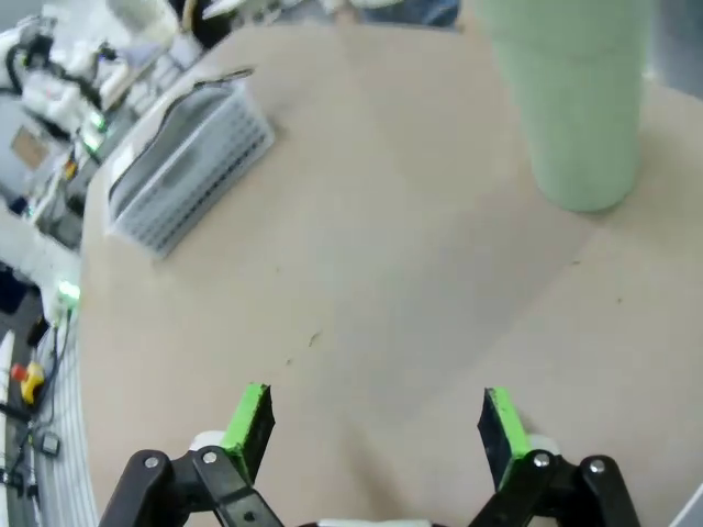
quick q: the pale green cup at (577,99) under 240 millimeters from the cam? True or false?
true
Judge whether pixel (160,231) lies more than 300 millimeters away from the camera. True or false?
true
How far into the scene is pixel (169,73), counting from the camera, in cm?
Somewhere near 258.5 centimeters.
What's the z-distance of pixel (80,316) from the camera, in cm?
That's 48.0 centimeters.
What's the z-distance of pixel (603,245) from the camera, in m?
The depth is 0.185 meters.
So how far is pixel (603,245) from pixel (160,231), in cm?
Best guess: 40.4 centimeters.
